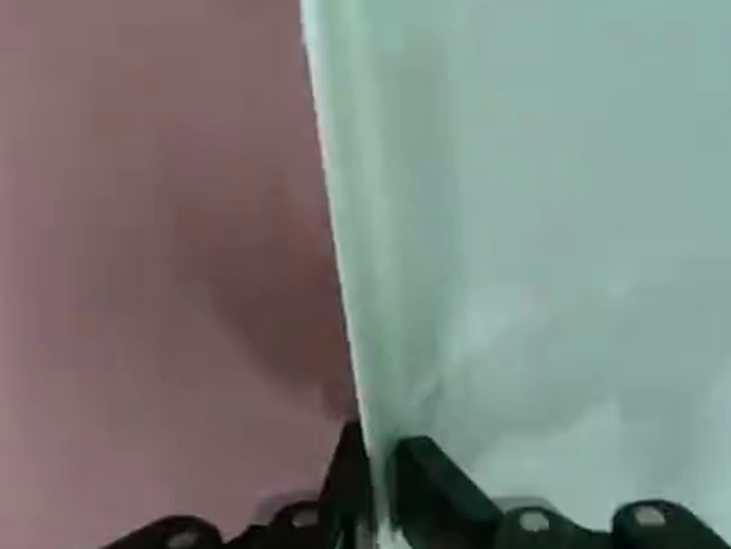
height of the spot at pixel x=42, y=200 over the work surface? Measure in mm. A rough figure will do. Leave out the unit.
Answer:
0
